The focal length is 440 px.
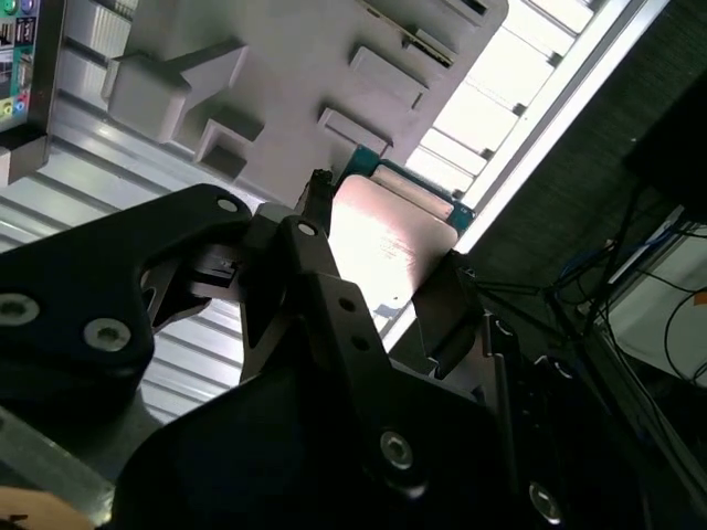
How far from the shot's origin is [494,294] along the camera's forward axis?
54.92 inches

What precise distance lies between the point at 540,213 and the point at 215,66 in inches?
46.94

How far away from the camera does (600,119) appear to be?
3.683ft

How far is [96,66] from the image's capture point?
0.322 meters

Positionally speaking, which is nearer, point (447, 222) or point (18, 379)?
point (18, 379)

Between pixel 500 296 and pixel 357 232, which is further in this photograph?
pixel 500 296

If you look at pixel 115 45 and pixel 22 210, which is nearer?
pixel 115 45

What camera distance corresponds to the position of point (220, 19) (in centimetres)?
29.8

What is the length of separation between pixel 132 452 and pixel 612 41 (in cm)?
36.9

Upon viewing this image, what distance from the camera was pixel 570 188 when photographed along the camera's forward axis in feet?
4.021

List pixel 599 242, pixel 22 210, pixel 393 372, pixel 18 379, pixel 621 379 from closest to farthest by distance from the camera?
pixel 18 379 < pixel 393 372 < pixel 22 210 < pixel 621 379 < pixel 599 242

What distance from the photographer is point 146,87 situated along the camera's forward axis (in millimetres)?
189

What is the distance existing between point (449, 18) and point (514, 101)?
0.079m

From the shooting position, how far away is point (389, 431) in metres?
0.064

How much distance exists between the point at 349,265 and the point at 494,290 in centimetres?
132.2

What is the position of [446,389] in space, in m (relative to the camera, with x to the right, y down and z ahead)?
(0.019, 0.025, 0.088)

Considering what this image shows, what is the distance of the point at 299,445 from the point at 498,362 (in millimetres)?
53

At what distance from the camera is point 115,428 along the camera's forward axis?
61mm

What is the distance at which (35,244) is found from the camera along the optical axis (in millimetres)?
70

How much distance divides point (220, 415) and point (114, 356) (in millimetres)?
17

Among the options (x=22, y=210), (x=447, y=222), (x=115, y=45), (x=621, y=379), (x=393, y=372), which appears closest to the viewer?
(x=393, y=372)

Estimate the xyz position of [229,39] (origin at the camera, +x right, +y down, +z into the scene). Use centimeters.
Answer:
(-8.6, -15.7, 30.5)

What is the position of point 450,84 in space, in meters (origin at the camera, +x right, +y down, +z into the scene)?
(0.071, -0.128, 0.314)
